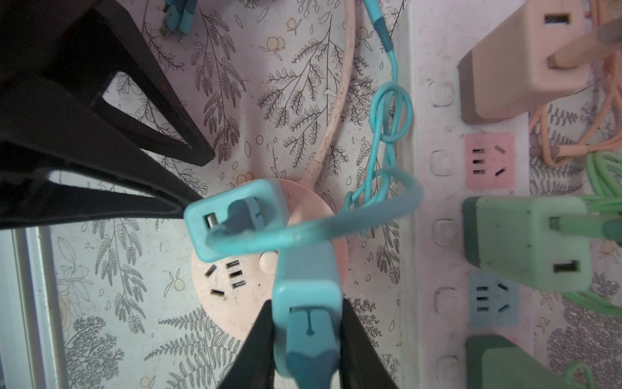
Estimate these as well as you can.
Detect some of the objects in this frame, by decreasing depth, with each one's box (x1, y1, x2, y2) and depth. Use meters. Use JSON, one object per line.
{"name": "white power strip", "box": [393, 0, 534, 389], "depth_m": 0.140}
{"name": "round pink power socket", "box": [191, 179, 348, 341], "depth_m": 0.135}
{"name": "green charger", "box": [466, 335, 595, 389], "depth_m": 0.124}
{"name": "pink charger", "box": [458, 0, 590, 124], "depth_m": 0.106}
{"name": "green charger", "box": [463, 196, 617, 292], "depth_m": 0.097}

